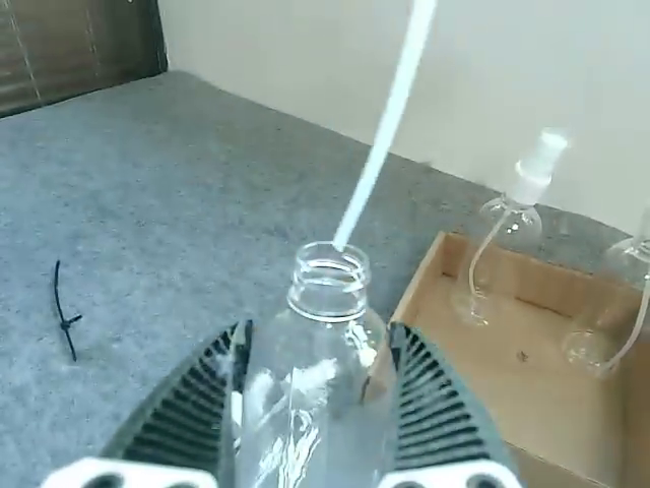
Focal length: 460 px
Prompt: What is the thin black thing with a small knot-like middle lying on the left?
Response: A short black tie or cord

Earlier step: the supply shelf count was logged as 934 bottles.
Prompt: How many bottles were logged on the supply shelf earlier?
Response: The earlier count was 934 bottles.

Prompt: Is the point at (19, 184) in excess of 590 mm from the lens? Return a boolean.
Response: false

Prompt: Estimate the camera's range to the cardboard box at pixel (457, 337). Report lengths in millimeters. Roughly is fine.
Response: Somewhere near 327 mm.

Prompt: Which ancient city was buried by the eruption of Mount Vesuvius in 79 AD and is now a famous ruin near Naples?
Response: Pompeii was buried by that eruption.

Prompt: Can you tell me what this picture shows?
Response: A gripper with black ribbed fingers is around a clear bottle with a thin white tube at its mouth, beside an open brown box holding more clear bottles on a grey surface.

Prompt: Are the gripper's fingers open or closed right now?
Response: The fingers are apart, with a clear bottle between them.

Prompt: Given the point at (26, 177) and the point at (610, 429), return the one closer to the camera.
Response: That would be the point at (610, 429).

